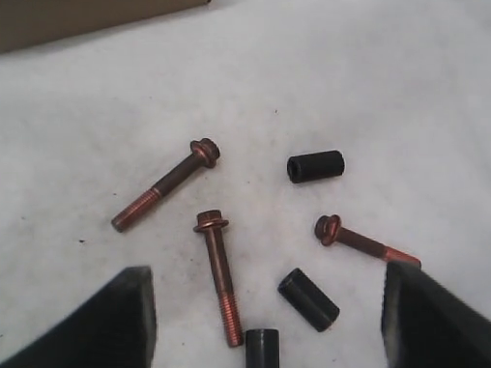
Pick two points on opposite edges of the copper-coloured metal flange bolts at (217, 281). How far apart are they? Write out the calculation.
Physical size ≈ 6.5 cm
Edge pixels: (209, 211), (224, 331)
Size in the image = √((224 - 209)² + (331 - 211)²) = 121 px
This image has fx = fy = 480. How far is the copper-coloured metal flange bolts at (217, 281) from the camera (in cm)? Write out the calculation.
Distance = focal length × physical size / size in the image = 480 × 6.5 / 121 = 25.8 cm
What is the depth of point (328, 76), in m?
0.354
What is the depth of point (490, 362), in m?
0.074
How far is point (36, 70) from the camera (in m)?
0.282
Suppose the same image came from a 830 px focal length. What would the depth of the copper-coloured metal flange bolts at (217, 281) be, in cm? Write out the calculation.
Distance = focal length × physical size / size in the image = 830 × 6.5 / 121 = 44.6 cm
